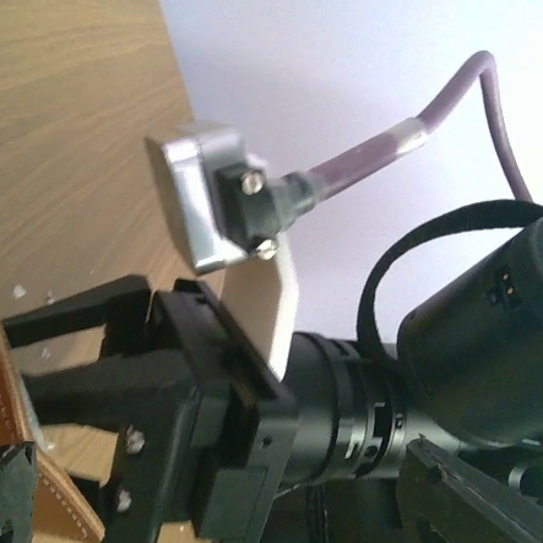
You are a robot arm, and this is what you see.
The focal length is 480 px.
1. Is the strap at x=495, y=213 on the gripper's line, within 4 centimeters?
Nope.
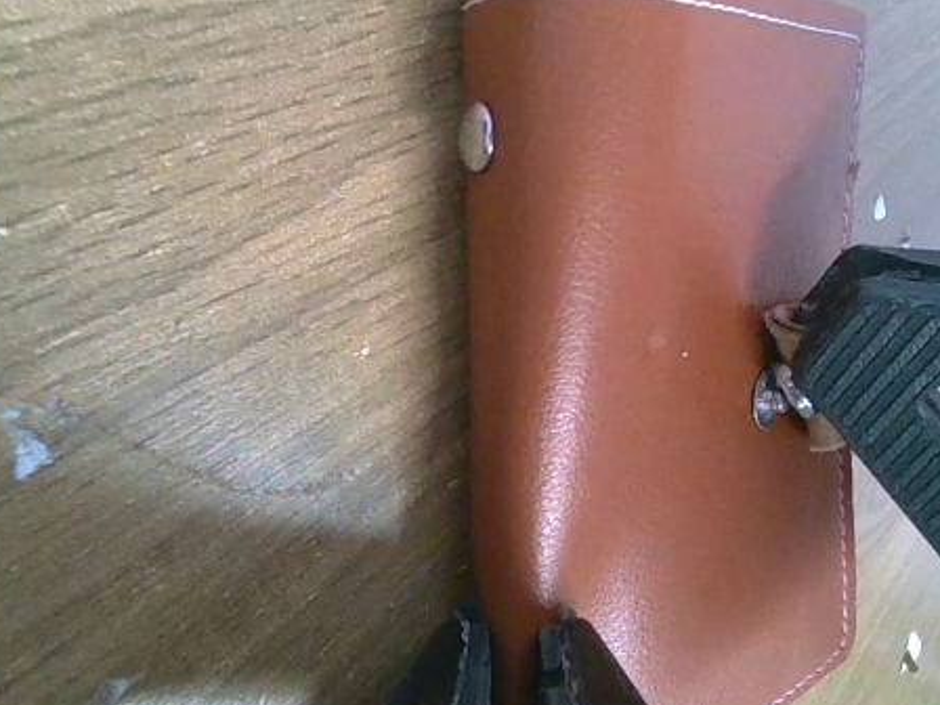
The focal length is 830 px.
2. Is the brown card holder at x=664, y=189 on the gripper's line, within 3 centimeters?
Nope.
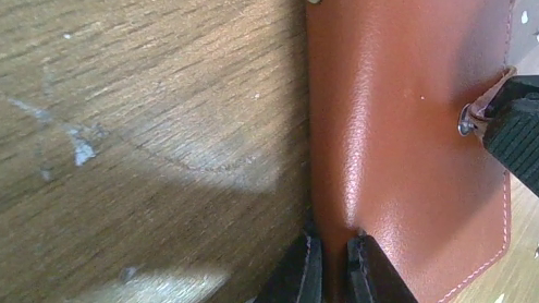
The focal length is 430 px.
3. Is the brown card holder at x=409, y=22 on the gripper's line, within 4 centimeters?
Nope.
